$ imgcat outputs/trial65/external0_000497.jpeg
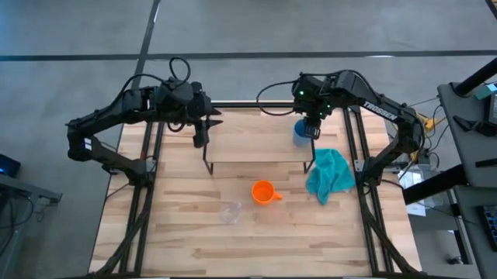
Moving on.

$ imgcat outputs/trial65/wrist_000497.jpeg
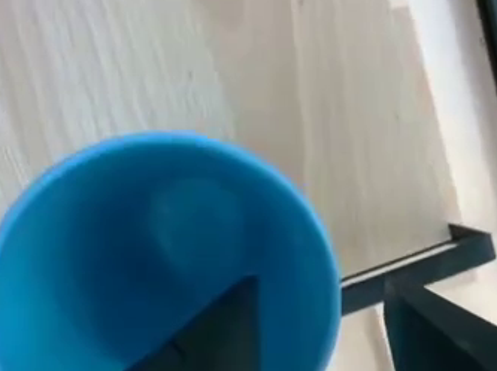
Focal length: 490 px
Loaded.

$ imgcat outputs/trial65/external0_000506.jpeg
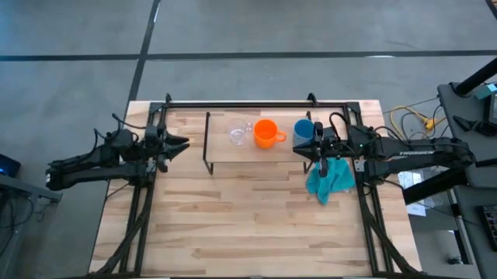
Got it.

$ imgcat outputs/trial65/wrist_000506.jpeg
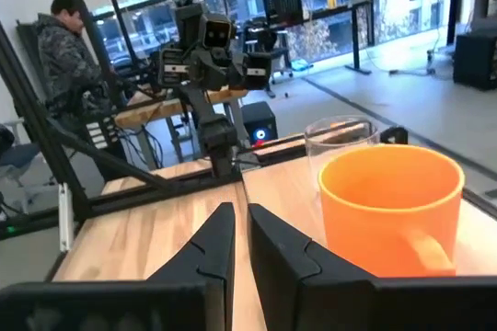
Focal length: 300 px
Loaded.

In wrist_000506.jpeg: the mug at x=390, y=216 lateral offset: 8.4 centimetres right
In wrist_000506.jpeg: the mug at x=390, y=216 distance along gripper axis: 4.9 centimetres
